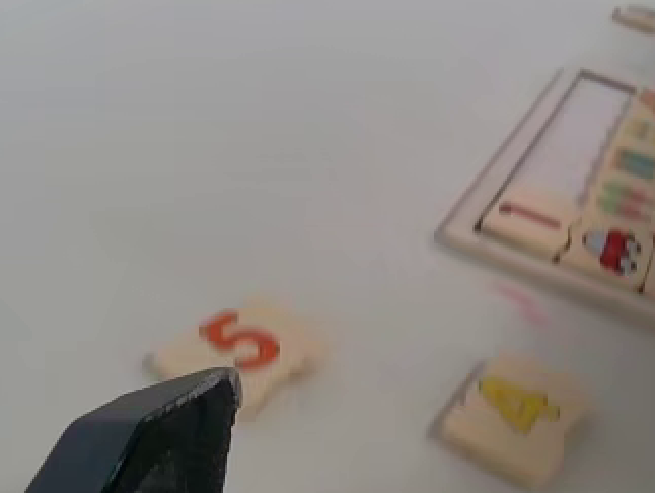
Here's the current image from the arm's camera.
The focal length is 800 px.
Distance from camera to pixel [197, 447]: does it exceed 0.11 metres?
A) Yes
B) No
B
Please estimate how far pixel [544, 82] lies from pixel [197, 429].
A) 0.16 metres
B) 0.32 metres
B
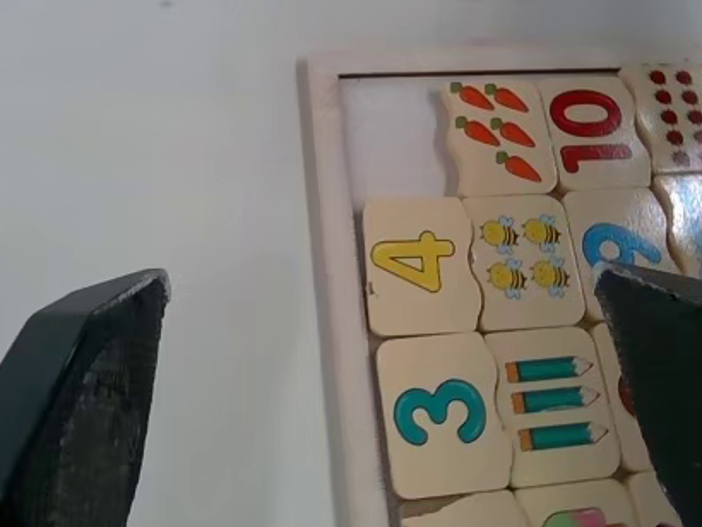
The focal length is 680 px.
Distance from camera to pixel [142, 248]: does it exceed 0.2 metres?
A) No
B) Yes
A
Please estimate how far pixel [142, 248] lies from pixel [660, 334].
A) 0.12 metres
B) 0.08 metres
A
